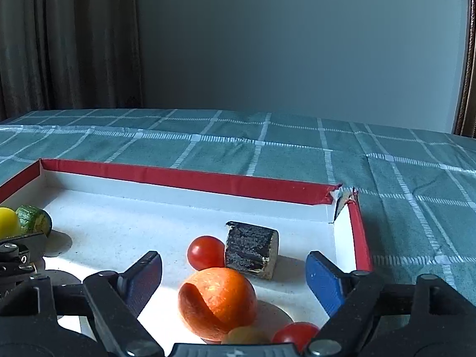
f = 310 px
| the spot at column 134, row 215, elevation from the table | 0 millimeters. |
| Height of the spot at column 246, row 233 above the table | 31 millimeters. |
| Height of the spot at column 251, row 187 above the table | 25 millimeters. |
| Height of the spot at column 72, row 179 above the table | 15 millimeters. |
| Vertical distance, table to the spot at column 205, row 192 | 17 millimeters. |
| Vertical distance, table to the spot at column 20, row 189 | 17 millimeters. |
